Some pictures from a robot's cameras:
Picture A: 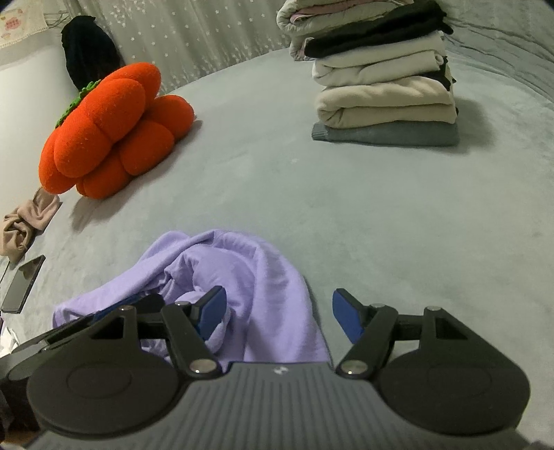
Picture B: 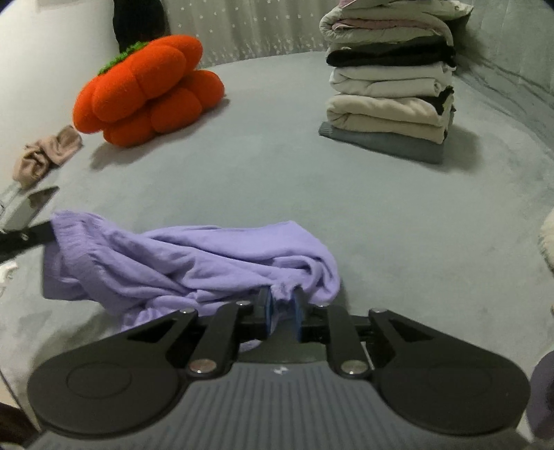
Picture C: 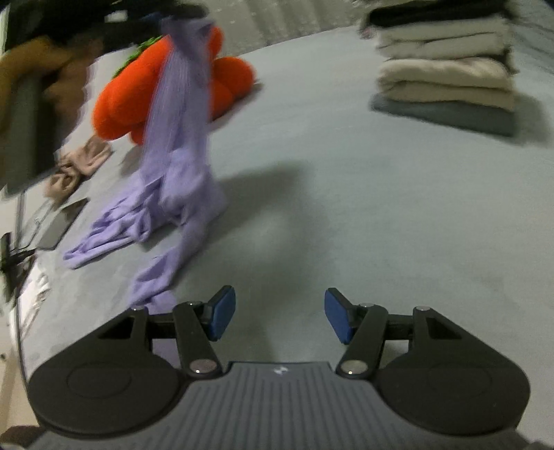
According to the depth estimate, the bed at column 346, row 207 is 0.221 meters from the camera.
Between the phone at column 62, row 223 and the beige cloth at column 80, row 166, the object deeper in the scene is the beige cloth.
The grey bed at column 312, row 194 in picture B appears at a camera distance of 0.301 meters.
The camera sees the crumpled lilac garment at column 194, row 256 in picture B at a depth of 0.172 meters.
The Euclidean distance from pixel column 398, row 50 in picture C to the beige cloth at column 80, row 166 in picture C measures 0.939 meters.
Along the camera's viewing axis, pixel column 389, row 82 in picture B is 0.292 meters out.
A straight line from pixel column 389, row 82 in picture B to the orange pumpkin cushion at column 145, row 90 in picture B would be 0.466 meters long.
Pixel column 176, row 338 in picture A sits 0.069 meters from the camera.
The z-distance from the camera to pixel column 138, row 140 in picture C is 0.517 meters.
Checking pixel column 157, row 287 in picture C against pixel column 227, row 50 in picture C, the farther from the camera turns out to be pixel column 227, row 50 in picture C.
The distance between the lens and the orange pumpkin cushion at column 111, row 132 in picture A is 0.384 meters.
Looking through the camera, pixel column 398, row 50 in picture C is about 0.236 meters away.
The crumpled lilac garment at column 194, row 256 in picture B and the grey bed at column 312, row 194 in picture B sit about 0.173 meters from each other.
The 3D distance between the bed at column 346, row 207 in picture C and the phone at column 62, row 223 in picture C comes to 0.705 meters.
